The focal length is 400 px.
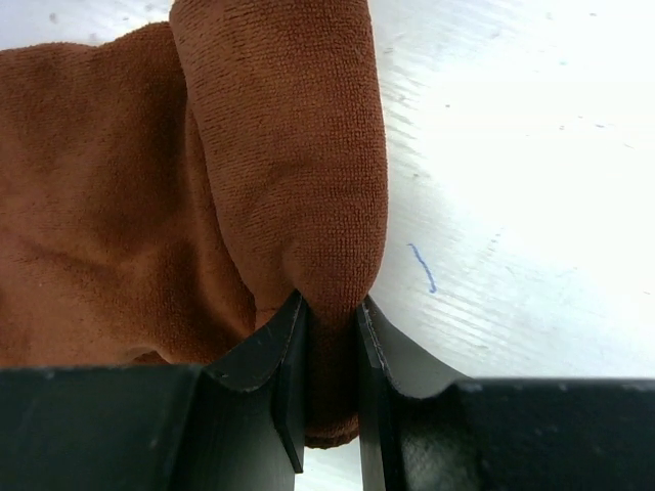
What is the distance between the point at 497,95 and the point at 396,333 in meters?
0.113

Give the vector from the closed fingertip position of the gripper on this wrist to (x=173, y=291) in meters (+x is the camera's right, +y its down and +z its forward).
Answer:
(-0.062, -0.003, 0.008)

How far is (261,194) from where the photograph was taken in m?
0.127

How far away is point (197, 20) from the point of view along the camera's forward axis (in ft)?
0.407

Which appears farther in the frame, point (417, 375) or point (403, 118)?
point (403, 118)

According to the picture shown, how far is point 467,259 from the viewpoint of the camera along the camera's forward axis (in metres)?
0.171

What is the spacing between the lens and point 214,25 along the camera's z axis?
122 mm

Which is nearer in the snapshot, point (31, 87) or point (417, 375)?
point (417, 375)

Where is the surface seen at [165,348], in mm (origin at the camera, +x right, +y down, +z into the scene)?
(-68, 38, 159)

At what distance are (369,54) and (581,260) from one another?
0.122 m

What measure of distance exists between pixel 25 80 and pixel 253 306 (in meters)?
0.121

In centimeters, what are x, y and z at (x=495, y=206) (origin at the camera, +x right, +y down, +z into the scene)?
(6.6, -1.9, 16.6)

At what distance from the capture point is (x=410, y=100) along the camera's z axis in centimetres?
16.1

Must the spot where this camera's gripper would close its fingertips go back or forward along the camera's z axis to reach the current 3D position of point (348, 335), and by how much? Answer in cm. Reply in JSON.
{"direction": "back", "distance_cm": 2.5}

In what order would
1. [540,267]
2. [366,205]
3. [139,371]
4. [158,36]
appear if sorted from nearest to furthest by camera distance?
1. [139,371]
2. [366,205]
3. [158,36]
4. [540,267]

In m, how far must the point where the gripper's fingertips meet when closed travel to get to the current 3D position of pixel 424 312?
0.049

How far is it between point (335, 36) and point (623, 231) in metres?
0.140

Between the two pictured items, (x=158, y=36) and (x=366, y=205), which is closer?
(x=366, y=205)

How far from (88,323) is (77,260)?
0.027 metres

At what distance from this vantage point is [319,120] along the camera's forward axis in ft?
0.393

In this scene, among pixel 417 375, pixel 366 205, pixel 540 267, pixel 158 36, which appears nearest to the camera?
pixel 417 375

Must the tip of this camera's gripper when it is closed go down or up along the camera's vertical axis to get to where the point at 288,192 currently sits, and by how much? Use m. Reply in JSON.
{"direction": "up", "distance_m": 0.036}

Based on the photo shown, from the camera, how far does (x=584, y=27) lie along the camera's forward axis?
15.2cm

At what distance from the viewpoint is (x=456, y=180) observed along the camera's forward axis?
0.166 meters

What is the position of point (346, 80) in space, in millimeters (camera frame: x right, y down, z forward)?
(3, -51, 119)

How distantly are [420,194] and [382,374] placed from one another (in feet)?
0.355

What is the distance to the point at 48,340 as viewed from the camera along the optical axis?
17.5cm
